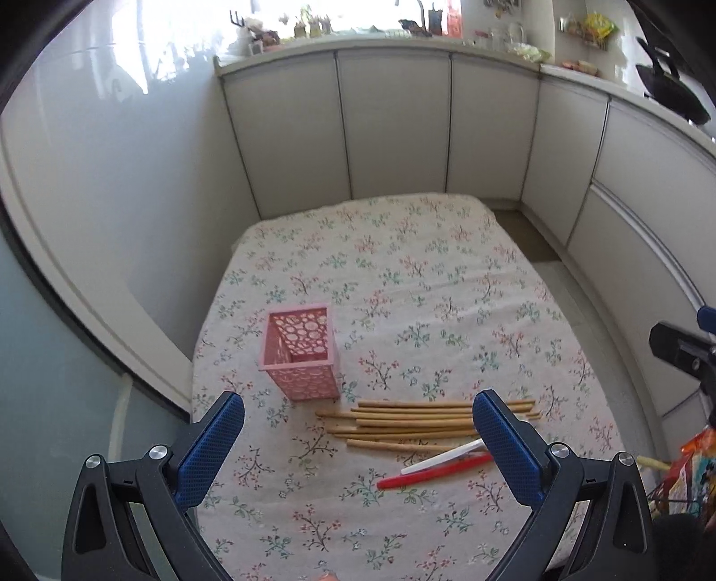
Which of the point at (474, 242) and the point at (456, 352) is at the front, depth-wise? the point at (456, 352)
Order the point at (257, 131) and the point at (546, 305) by distance to the camera: which is closest? the point at (546, 305)
how far the point at (257, 131) from the point at (456, 352) 99 centimetres
Could you estimate how far the point at (538, 500) is from the camera? 5 centimetres
Seen from the camera, which is farther off, the point at (519, 358) or the point at (525, 180)? the point at (525, 180)
Tell me the distance between the point at (546, 305) and the point at (525, 180). 97 centimetres
What is the Euclidean distance between the point at (474, 242) and the point at (519, 358)? 27 centimetres
